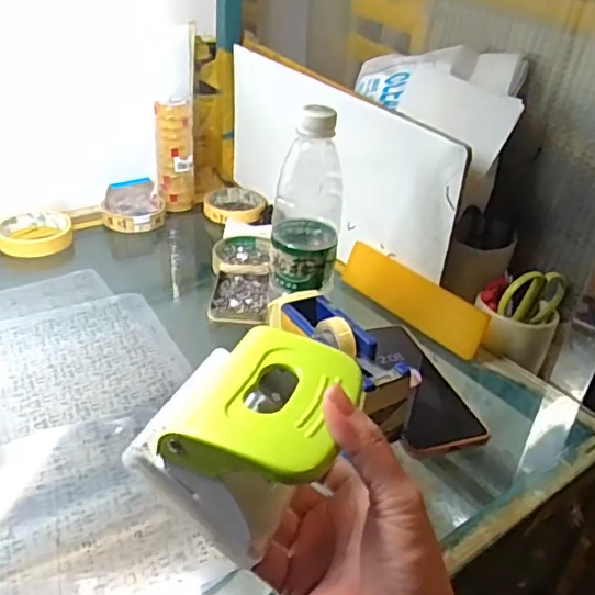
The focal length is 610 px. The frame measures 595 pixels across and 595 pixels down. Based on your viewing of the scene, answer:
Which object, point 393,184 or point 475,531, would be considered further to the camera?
point 393,184

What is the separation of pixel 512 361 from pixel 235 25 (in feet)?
1.87

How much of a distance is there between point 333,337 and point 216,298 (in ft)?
0.68

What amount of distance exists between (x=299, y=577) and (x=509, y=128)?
0.49m

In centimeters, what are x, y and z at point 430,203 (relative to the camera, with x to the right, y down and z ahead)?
(13.6, -9.5, 62.1)

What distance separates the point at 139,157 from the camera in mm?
914

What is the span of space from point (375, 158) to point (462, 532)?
408 mm

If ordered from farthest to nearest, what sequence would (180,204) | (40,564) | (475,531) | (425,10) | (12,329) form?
(180,204), (425,10), (12,329), (475,531), (40,564)

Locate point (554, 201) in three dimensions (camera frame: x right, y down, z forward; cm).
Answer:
(27.4, -10.2, 65.0)

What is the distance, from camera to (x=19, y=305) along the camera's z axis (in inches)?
24.99

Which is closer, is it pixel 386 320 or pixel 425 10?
pixel 386 320

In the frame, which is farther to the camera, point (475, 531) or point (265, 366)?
point (475, 531)

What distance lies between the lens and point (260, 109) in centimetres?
84.9

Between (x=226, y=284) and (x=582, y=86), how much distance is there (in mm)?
417

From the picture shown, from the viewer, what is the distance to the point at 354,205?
73.3cm

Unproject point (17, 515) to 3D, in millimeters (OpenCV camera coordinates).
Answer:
(-192, 149, 417)

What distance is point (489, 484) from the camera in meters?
0.70

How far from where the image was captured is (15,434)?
1.580 ft

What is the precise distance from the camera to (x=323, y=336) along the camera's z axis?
0.49 m

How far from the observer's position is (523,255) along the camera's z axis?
0.70 m

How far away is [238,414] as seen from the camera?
274 millimetres

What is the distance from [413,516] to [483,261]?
0.44 m

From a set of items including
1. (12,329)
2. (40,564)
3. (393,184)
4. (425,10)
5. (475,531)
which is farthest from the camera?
(425,10)
